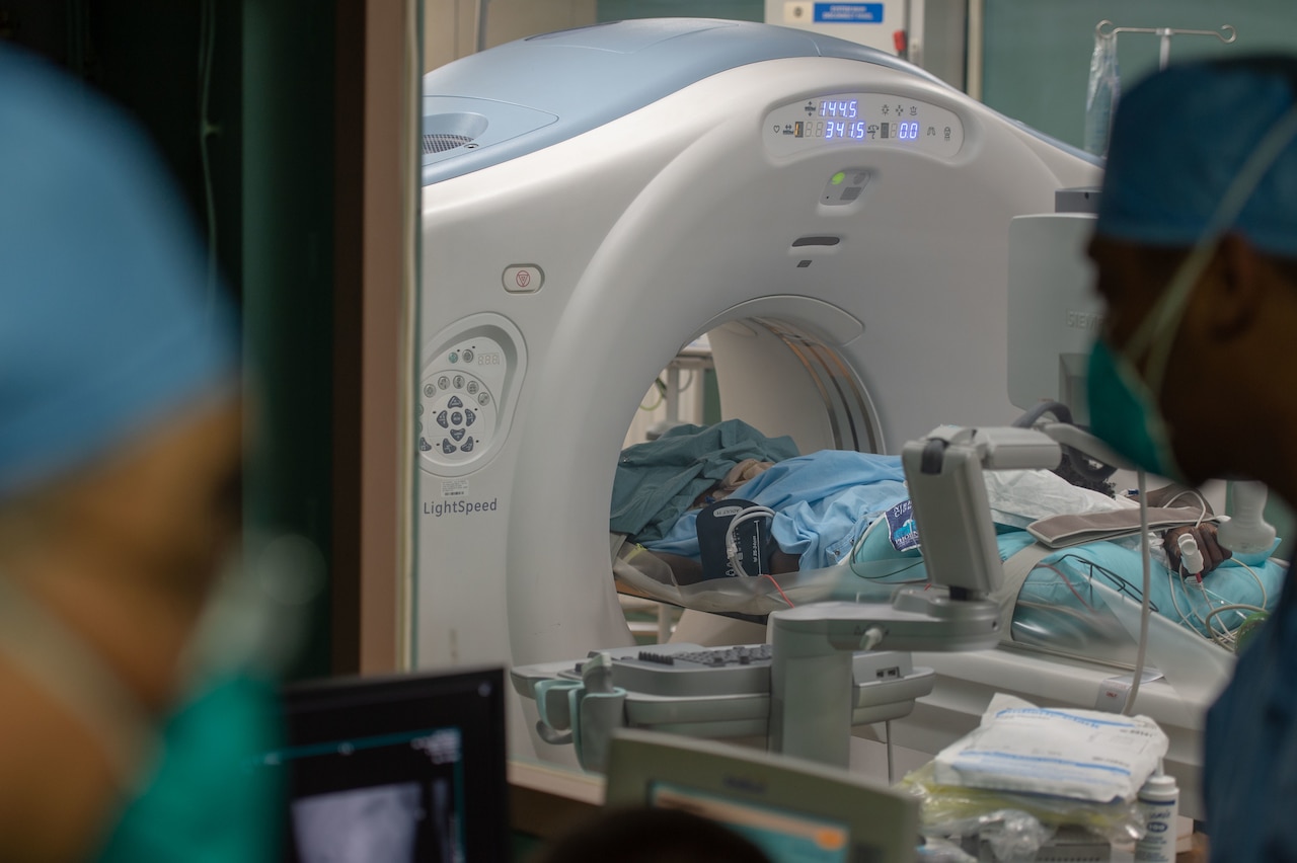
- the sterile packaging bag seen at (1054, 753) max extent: 40 centimetres
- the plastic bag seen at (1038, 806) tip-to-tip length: 42 centimetres
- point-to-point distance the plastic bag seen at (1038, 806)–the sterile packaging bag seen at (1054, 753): 14 centimetres
